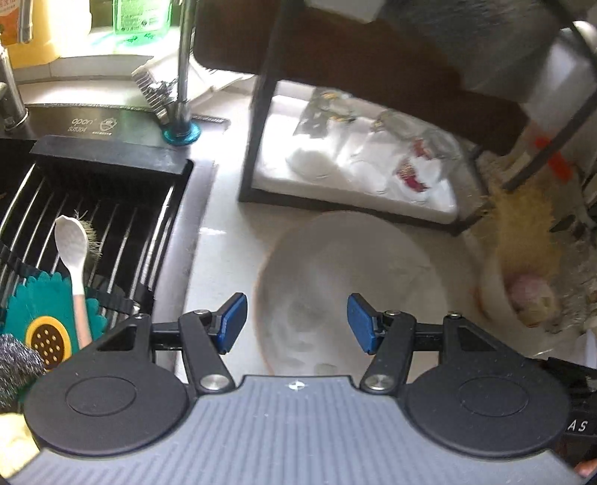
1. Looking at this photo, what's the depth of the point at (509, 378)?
Measured from the camera, the point at (509, 378) is 2.0 in away.
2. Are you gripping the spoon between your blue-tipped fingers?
No, the spoon is off to the left, by the sink.
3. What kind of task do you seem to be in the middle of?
Tidying or washing up by the sink
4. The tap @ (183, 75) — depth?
From the lens, the tap @ (183, 75) is about 8.7 in away.
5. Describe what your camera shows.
A gripper with blue-tipped fingers is held over a pale kitchen counter with a round, whitish disc or plate on it. To the left is a dark sink area with a rack, a light-coloured spoon and a teal and yellow flower-shaped item. Behind the counter, a dark-framed rack stands over a white tray holding clear glassware.
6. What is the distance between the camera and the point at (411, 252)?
The depth of the point at (411, 252) is 10.1 in.
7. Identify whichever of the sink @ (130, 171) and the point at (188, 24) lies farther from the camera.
Of the sink @ (130, 171) and the point at (188, 24), the one with the larger depth is the sink @ (130, 171).
